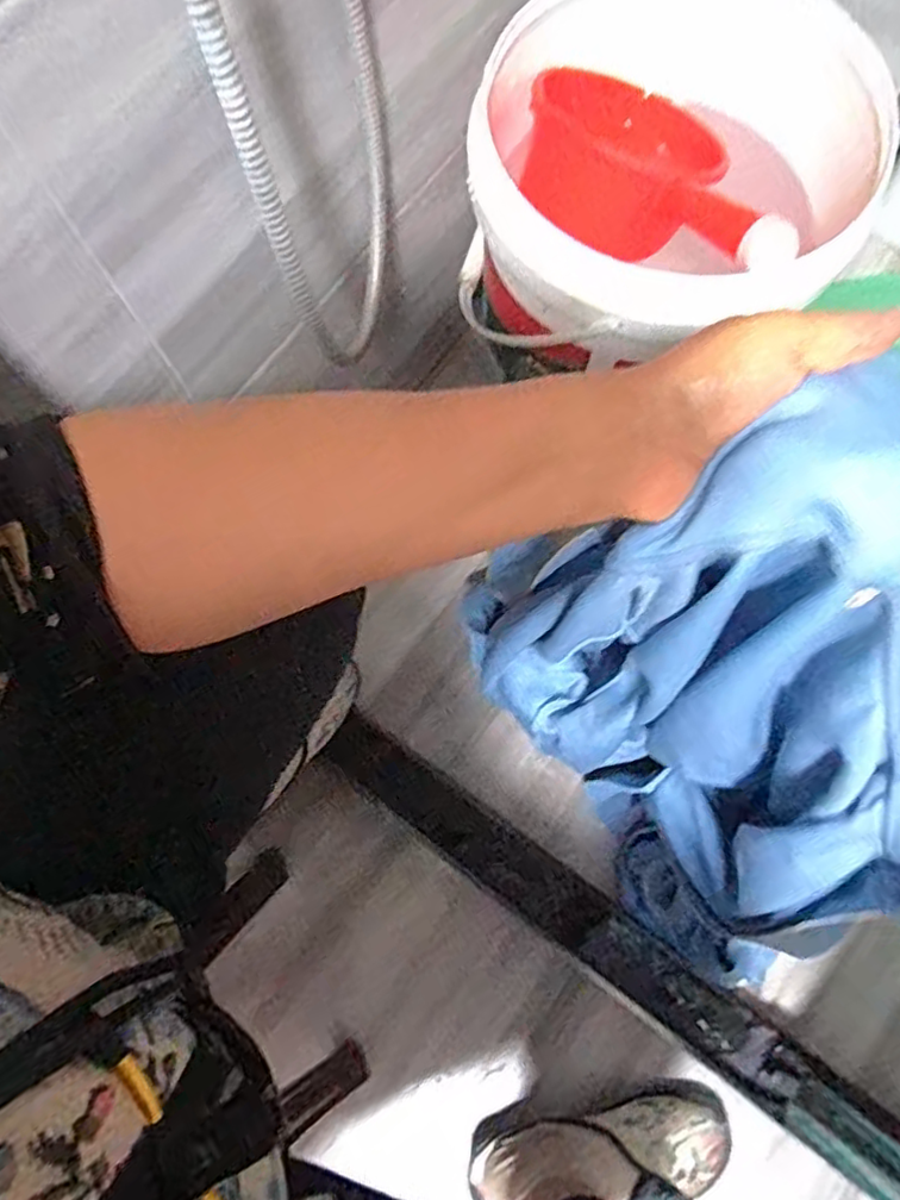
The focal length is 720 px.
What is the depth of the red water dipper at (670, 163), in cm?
62.3
